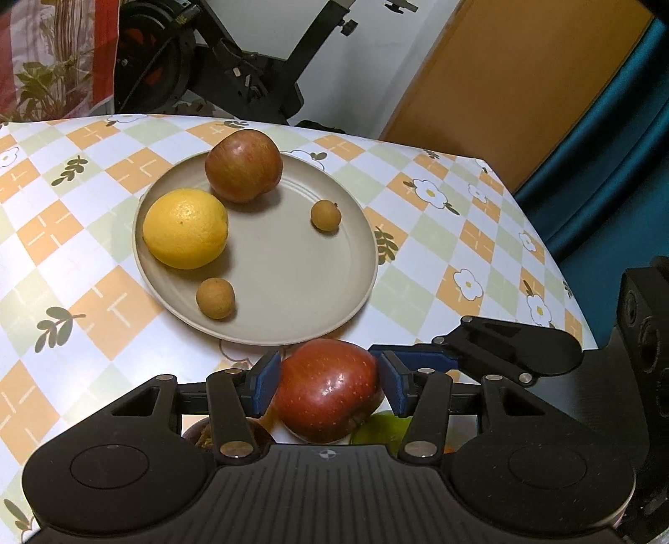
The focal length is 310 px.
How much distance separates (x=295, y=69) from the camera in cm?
73.9

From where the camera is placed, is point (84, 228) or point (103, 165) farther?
point (103, 165)

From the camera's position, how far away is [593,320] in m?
0.42

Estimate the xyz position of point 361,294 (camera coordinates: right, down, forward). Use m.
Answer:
(0.024, 0.009, 0.231)

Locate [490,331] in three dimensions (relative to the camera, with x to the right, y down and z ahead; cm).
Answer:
(9.5, 2.8, 16.4)

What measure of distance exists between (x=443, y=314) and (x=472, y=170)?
1.172ft

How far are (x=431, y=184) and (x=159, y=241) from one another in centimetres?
35.6

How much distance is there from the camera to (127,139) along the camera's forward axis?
26.4 cm

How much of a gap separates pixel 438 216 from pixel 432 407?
0.33 meters

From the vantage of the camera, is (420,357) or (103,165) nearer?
(420,357)

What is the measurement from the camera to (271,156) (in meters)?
0.23

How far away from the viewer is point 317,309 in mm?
231

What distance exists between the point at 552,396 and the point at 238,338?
0.17 metres

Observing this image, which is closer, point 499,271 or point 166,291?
point 166,291

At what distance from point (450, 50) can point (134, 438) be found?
0.60 m

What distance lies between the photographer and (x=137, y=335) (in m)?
0.18

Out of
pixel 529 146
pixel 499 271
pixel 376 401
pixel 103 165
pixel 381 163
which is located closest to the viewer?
pixel 376 401

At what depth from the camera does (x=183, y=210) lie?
0.574 feet

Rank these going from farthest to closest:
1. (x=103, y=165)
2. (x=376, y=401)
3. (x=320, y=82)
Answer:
(x=320, y=82) → (x=103, y=165) → (x=376, y=401)

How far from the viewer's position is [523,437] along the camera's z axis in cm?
5.5

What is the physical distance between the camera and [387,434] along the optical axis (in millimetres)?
157

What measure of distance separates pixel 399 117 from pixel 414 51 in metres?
0.57

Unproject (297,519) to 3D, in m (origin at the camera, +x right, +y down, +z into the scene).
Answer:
(-0.005, 0.039, 0.041)
